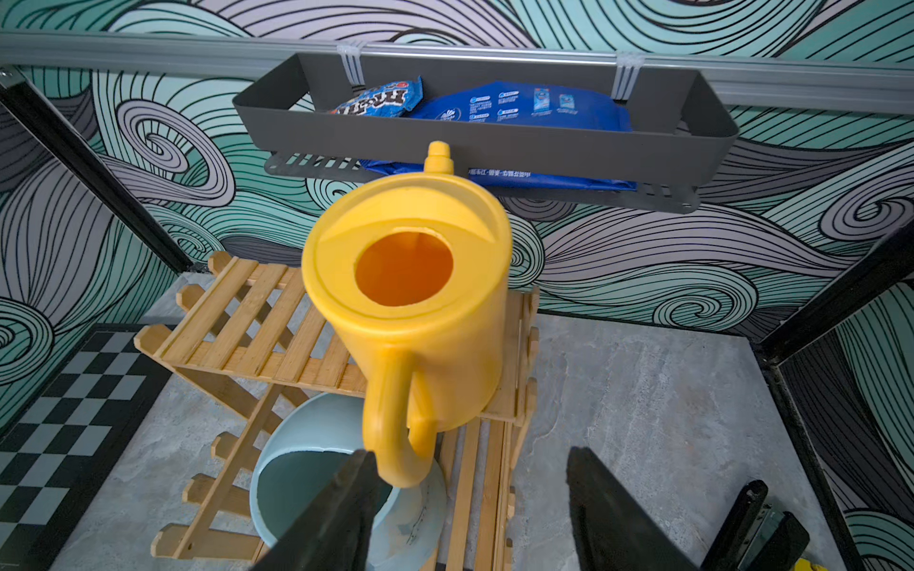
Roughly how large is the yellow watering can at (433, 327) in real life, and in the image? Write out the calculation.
Real span ≈ 14.4 cm
Edges: (378, 179), (469, 420)
Span in pixels = √((469 − 378)² + (420 − 179)²) = 258 px
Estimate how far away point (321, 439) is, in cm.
24.7
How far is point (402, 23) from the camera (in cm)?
34.4
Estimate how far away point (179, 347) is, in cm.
25.6
